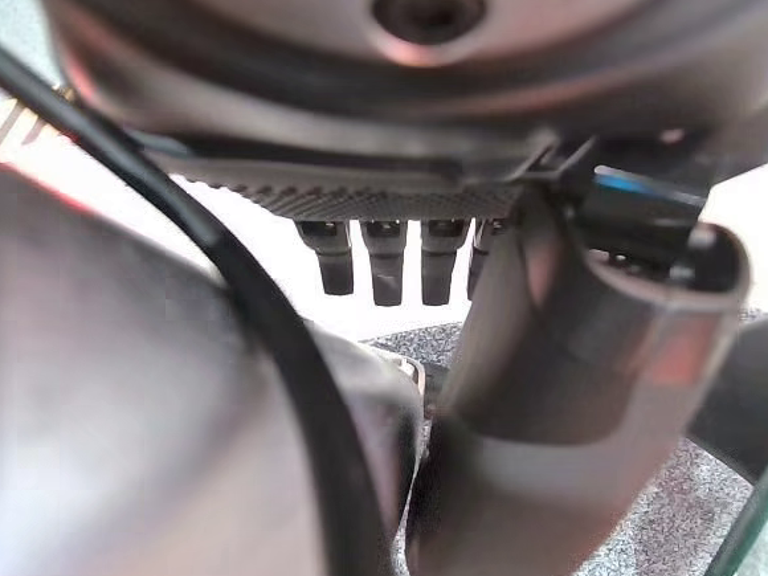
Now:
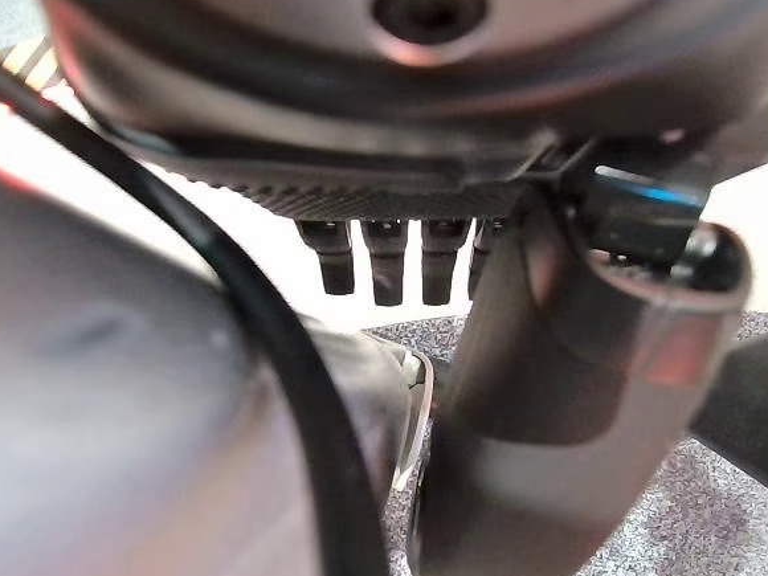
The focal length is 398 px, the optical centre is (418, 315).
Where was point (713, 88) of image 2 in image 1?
on the gripper
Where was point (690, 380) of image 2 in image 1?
on the gripper
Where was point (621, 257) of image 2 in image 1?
on the gripper
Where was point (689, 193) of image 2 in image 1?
on the gripper
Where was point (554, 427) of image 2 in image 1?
on the gripper
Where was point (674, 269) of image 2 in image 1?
on the gripper
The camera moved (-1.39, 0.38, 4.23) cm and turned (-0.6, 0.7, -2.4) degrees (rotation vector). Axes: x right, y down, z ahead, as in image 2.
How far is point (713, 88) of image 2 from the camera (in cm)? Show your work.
Same point in image 1: it moves with the camera, so can't triangulate
Estimated depth ≈ 4.6 cm
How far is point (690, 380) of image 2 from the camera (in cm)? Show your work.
Same point in image 1: it moves with the camera, so can't triangulate
Estimated depth ≈ 6.1 cm
